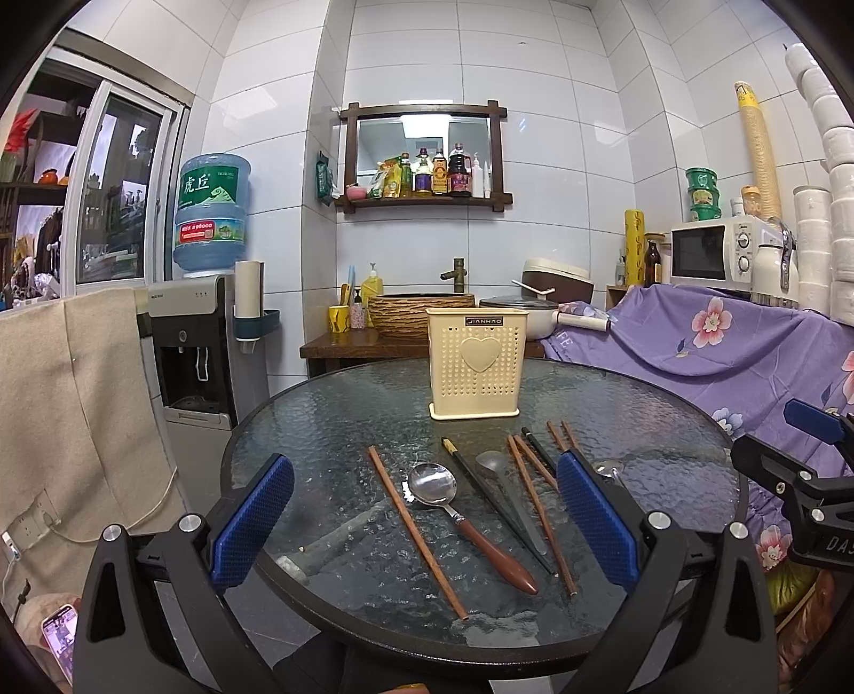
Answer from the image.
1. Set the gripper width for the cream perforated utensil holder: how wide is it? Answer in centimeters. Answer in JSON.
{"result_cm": 13.3}
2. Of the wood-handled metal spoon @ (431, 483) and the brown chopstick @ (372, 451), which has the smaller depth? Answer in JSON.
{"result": "wood-handled metal spoon"}
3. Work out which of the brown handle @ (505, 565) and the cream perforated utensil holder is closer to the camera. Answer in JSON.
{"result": "brown handle"}
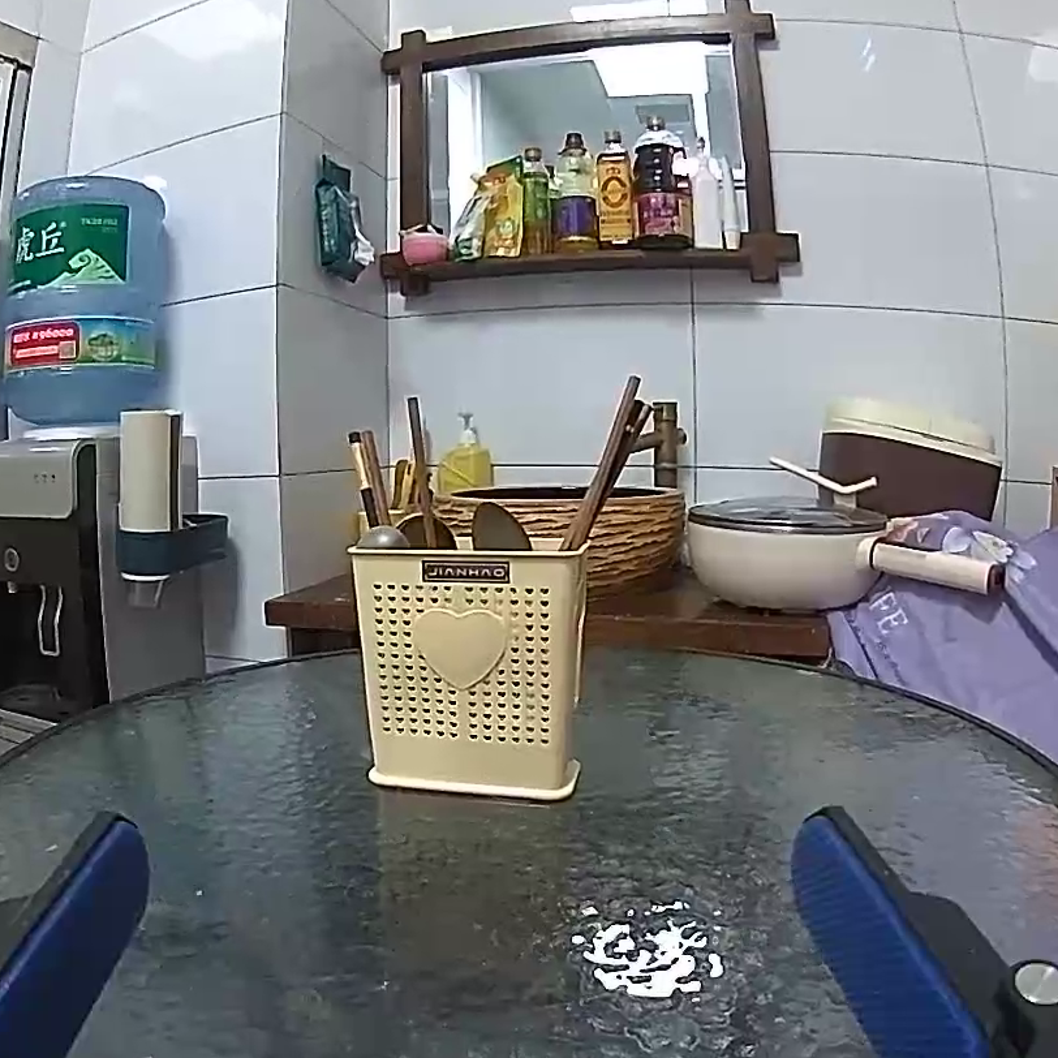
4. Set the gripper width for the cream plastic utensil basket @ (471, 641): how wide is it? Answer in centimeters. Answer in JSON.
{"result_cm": 13.5}
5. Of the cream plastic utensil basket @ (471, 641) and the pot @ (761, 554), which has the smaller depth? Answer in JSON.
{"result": "cream plastic utensil basket"}
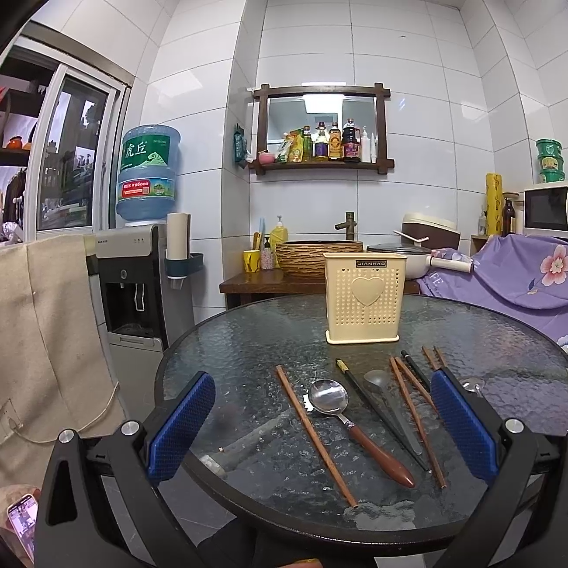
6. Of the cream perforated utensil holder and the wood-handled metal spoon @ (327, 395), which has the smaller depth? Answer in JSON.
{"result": "wood-handled metal spoon"}
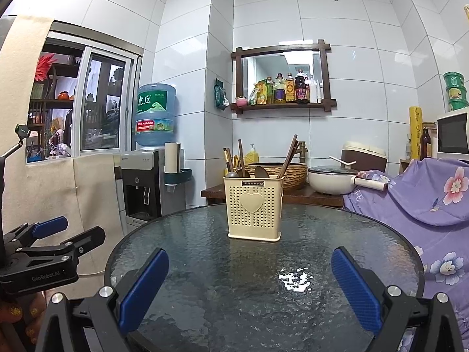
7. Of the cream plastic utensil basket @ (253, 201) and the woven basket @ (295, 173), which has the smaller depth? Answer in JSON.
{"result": "cream plastic utensil basket"}
